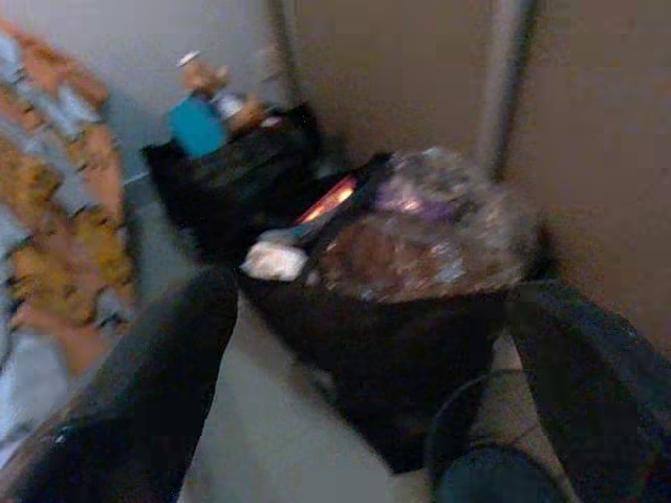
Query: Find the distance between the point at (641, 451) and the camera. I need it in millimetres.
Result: 60 mm.
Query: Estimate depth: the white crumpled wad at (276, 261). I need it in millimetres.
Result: 669 mm.
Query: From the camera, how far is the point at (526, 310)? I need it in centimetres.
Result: 9.1 cm.
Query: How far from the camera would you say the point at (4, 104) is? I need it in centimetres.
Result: 61.1 cm.
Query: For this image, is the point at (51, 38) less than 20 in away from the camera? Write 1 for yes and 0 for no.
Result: 0
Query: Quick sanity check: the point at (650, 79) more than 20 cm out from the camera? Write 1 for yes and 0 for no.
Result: 1
